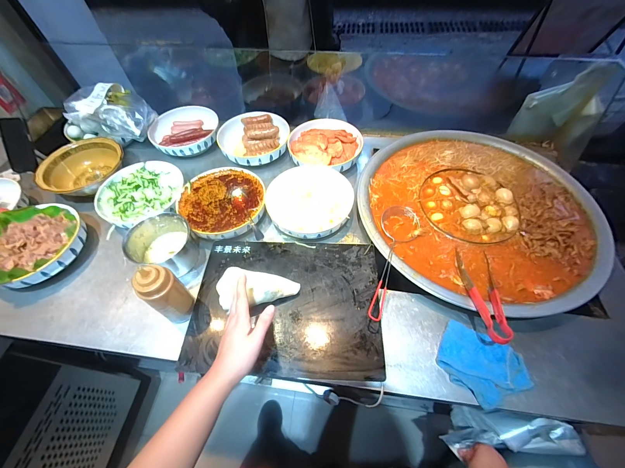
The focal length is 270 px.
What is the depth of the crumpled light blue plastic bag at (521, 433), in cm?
63.0
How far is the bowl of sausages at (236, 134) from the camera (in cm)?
88.1
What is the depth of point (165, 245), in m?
0.61
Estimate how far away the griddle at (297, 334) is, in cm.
58.9
